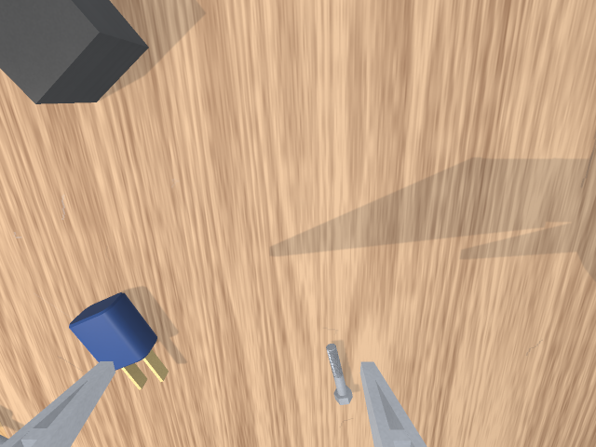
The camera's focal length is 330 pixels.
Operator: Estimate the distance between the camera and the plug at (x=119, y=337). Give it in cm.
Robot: The camera's distance to the plug at (x=119, y=337) comes out to 14.4 centimetres.
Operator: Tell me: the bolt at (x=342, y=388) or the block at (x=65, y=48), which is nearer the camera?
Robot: In the depth comparison of the bolt at (x=342, y=388) and the block at (x=65, y=48), the closer one is the block.
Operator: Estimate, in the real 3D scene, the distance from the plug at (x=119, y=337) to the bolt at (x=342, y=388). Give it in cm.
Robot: The actual distance between the plug at (x=119, y=337) and the bolt at (x=342, y=388) is close to 10.6 centimetres.
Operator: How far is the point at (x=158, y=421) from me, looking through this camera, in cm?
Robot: The z-distance from the camera to the point at (x=158, y=421) is 18.5 centimetres.
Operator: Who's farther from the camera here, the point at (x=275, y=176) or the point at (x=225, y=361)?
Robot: Of the pair the point at (x=275, y=176) and the point at (x=225, y=361), the one farther out is the point at (x=225, y=361).
